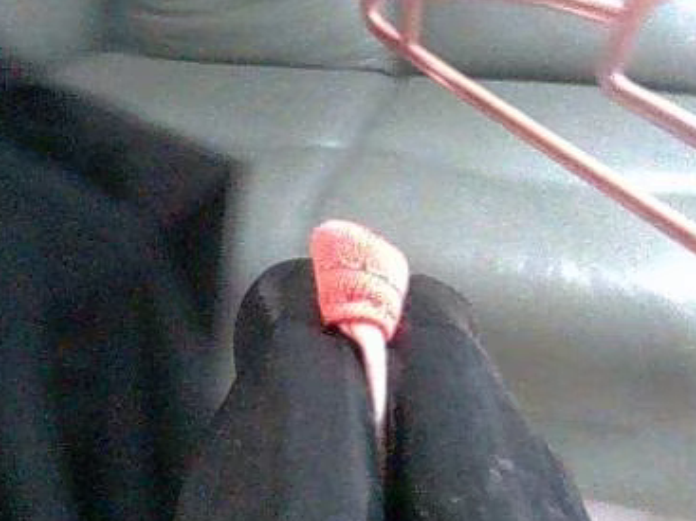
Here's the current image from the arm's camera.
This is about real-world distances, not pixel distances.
(1) Estimate the distance that separates pixel <366, 277> and pixel <287, 201>. No need to be exact.
Solution: 77 cm
(2) Can you estimate how far pixel <387, 432> is from pixel <674, 326>? No need to be exact.
Solution: 71 cm
(3) Which has the larger distance to the camera, pixel <674, 326> or pixel <264, 465>?
Solution: pixel <674, 326>
